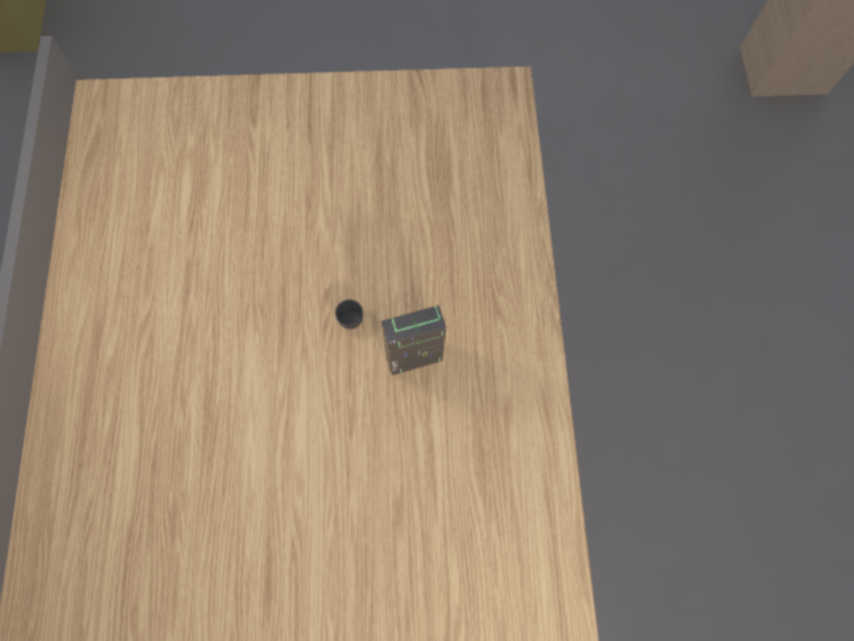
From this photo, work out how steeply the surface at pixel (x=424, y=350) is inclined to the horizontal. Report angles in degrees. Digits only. 90
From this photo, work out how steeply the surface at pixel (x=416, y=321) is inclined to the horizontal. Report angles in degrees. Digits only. 0
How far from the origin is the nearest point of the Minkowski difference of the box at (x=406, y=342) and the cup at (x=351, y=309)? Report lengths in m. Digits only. 0.07
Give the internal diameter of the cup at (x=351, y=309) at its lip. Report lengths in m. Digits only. 0.05
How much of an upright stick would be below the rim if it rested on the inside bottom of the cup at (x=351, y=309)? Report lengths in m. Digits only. 0.04
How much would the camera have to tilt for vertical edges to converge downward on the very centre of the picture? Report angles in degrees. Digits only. 20
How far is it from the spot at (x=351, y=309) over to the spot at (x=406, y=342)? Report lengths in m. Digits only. 0.21
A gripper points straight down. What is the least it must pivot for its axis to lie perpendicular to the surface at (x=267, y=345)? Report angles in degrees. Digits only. 0
